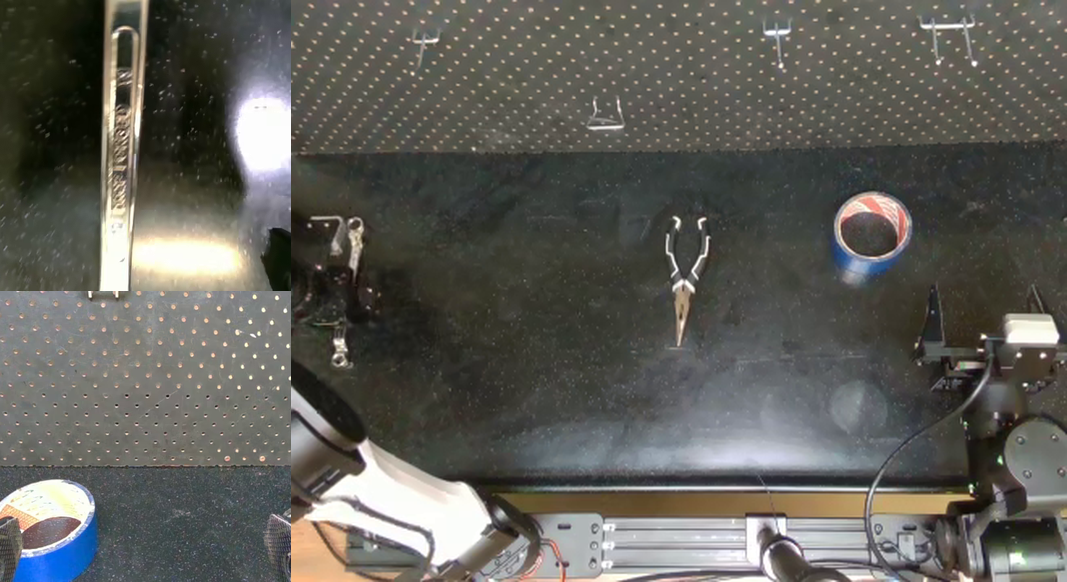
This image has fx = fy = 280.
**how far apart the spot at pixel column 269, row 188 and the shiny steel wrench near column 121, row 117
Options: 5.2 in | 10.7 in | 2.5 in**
2.5 in

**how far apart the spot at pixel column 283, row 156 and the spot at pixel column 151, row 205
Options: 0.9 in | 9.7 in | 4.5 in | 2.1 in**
2.1 in

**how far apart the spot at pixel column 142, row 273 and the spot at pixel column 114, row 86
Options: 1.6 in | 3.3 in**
3.3 in

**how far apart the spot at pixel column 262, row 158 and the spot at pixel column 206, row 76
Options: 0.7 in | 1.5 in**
1.5 in

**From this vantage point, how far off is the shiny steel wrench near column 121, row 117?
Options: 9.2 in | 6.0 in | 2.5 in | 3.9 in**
3.9 in

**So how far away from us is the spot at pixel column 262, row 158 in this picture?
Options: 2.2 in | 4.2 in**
4.2 in

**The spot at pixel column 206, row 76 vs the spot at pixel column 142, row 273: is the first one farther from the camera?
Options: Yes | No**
No

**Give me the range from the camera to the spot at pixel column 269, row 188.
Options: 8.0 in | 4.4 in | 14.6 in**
4.4 in

